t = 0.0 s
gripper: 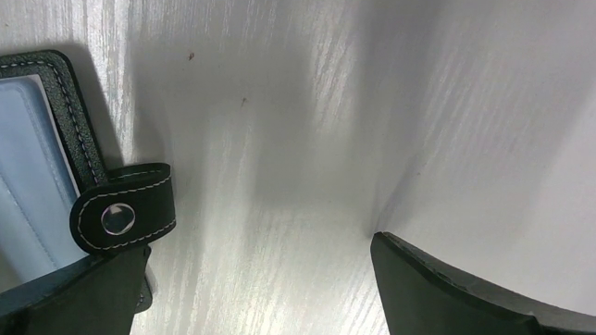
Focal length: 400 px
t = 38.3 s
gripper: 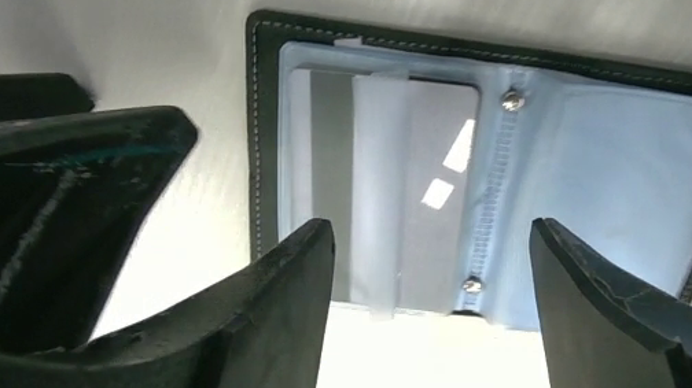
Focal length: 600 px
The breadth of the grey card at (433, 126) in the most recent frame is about five centimetres.
